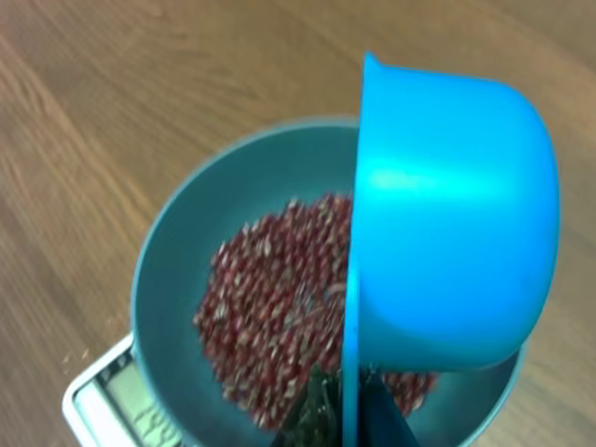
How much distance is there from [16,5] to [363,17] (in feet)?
1.041

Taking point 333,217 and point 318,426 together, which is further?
point 333,217

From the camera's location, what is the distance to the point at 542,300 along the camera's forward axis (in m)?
0.098

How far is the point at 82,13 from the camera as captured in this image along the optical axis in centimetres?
44.8

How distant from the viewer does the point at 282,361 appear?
232 millimetres

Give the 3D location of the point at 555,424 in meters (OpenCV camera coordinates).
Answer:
(0.150, 0.118, 0.253)

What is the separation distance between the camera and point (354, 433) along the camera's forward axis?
7.4 cm

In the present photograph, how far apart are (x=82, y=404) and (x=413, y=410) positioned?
0.177 meters

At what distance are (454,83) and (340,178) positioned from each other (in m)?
0.154

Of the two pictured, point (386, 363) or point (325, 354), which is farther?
point (325, 354)

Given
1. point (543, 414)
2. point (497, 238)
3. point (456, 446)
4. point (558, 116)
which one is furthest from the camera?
point (558, 116)

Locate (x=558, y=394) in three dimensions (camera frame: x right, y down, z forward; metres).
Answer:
(0.156, 0.103, 0.261)

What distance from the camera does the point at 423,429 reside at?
0.682 ft

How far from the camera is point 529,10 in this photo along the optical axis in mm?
415

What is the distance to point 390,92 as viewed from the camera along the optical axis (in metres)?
0.103

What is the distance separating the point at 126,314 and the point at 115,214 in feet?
0.248

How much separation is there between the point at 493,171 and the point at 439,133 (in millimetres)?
14

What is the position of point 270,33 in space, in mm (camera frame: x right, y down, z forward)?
(-24, -172, 426)

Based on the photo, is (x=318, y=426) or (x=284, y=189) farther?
(x=284, y=189)

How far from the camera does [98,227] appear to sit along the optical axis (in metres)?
0.337

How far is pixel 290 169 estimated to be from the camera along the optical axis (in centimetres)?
25.6

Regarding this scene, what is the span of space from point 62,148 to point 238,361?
0.778ft

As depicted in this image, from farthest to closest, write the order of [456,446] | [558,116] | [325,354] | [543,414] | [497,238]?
[558,116], [543,414], [325,354], [456,446], [497,238]
